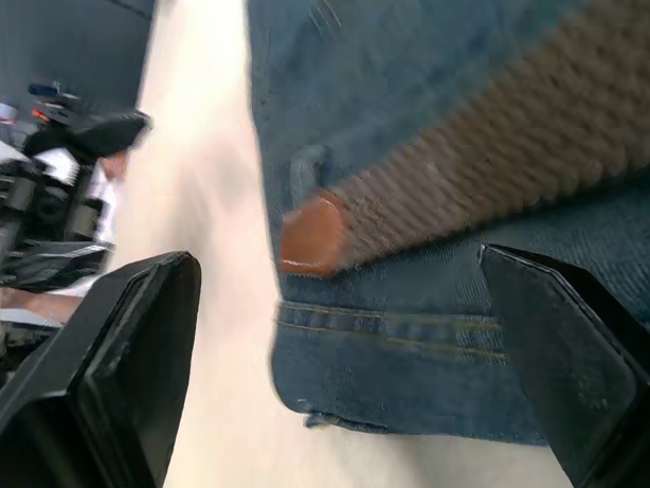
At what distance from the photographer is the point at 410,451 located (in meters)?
0.129

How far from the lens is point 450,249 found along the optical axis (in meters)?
0.121

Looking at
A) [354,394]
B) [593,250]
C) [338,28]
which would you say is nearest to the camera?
[593,250]

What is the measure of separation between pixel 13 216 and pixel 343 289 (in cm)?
19.1

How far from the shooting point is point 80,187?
249mm

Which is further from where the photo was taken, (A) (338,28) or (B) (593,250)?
(A) (338,28)

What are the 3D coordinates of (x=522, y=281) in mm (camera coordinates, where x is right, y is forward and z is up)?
(39, 83, -7)

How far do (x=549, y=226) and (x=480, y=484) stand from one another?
69mm

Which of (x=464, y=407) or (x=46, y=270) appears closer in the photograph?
(x=464, y=407)

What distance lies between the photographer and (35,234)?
8.79 inches

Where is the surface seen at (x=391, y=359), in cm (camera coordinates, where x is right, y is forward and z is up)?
(2.1, 13.2, -3.7)

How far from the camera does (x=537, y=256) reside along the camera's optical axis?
8.3 centimetres

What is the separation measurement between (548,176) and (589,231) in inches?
0.63

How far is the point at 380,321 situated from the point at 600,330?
0.080 m

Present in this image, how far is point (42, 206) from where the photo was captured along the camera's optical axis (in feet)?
0.764

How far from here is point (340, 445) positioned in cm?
15.4

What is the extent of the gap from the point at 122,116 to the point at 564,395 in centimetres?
25.5

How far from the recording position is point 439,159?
0.121 m

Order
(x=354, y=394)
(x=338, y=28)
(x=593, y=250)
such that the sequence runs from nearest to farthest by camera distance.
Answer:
(x=593, y=250), (x=354, y=394), (x=338, y=28)

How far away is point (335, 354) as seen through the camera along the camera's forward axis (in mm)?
155

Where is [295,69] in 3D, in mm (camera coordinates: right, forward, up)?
(-17, 238, 101)

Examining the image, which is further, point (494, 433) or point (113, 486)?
point (494, 433)

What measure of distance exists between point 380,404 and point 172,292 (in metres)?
0.087
